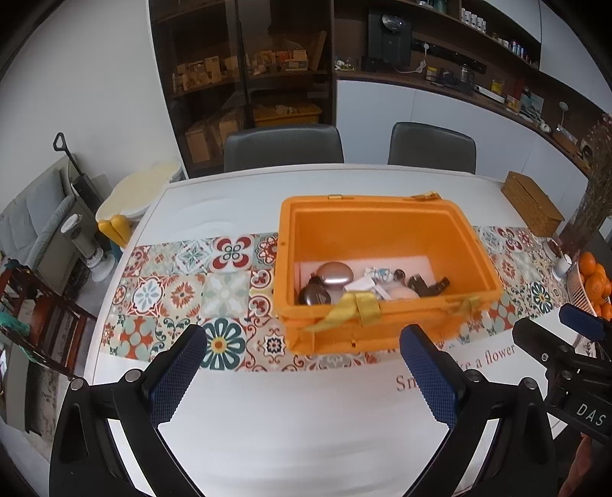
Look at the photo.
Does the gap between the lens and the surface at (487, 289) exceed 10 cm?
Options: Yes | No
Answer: Yes
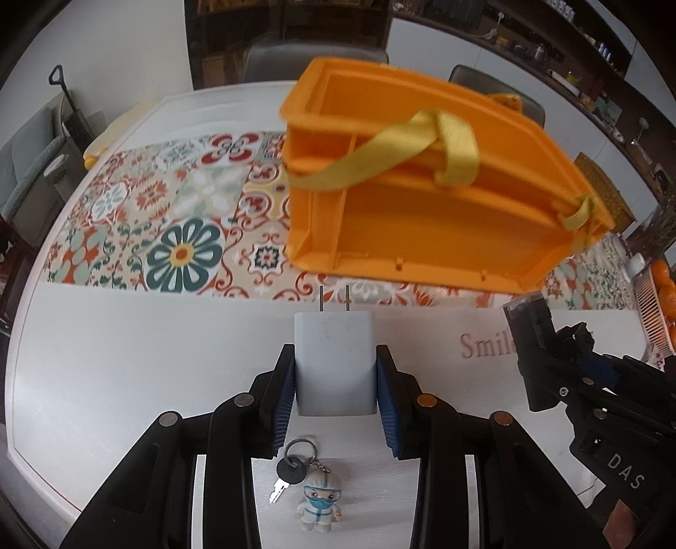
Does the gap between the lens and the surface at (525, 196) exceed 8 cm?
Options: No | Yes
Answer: Yes
